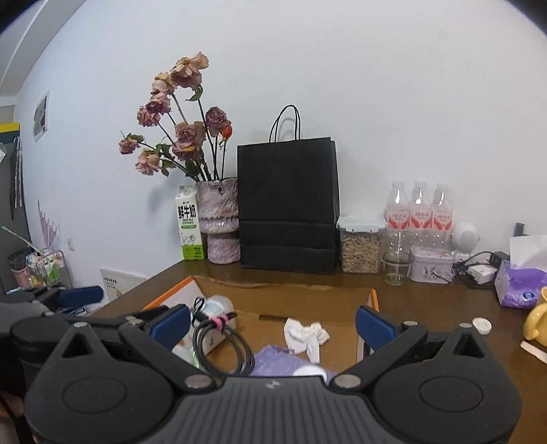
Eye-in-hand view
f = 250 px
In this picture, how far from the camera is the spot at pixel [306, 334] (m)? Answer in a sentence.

The spot at pixel [306, 334] appears at a camera distance of 0.361 meters.

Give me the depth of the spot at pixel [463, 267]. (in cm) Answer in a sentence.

The spot at pixel [463, 267] sits 52.2 centimeters from the camera.

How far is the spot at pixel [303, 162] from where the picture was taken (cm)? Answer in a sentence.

The camera is separated from the spot at pixel [303, 162] by 57.3 centimeters.

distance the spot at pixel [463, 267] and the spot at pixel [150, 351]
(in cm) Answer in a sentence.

distance from the spot at pixel [463, 267] to the spot at pixel [150, 351] is roughly 69.6 centimeters

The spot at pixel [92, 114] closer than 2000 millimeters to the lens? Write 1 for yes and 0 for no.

1

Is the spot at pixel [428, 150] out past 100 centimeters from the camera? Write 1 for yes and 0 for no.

0

